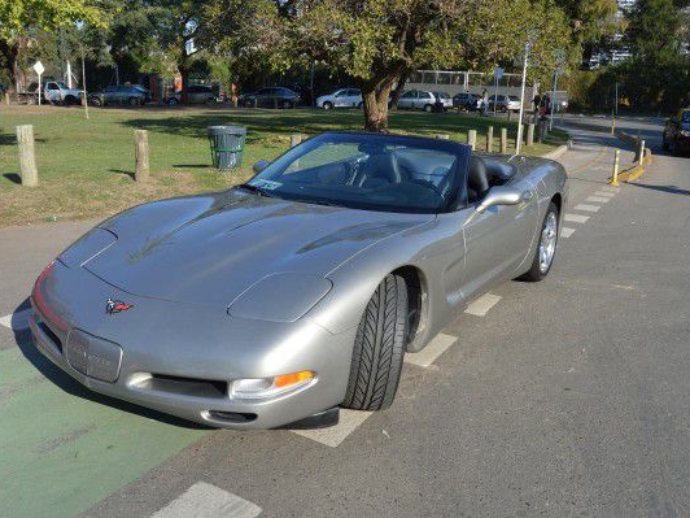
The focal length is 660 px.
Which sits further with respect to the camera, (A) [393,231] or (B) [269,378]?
(A) [393,231]

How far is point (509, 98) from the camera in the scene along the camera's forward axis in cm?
4576

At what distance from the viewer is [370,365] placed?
3.16 m

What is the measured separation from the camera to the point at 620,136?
28518mm

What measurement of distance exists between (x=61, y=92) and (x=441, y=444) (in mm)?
47174

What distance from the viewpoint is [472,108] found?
46654mm

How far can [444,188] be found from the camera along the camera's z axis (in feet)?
13.9

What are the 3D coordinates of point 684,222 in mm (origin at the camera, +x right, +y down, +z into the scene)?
(4870, -522, 9613)

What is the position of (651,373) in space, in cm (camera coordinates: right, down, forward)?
(192, 71, 418)

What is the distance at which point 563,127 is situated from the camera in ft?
113

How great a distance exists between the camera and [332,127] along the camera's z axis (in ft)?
77.8

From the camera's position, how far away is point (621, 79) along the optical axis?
2269 inches

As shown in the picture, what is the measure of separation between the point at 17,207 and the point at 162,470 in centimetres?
681

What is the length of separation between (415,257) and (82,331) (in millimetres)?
1663

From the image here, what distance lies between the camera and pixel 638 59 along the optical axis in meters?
59.5

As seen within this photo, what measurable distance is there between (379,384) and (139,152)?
27.6 feet

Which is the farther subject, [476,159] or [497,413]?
[476,159]

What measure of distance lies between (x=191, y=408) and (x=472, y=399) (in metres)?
1.69

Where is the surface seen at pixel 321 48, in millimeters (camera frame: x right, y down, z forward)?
(-572, -5000, 15757)

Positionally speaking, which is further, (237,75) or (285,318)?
(237,75)

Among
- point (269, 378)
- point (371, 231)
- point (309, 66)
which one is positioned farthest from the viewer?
point (309, 66)

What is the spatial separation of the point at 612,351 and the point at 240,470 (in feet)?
9.24

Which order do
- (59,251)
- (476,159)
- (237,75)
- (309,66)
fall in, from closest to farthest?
(476,159), (59,251), (309,66), (237,75)
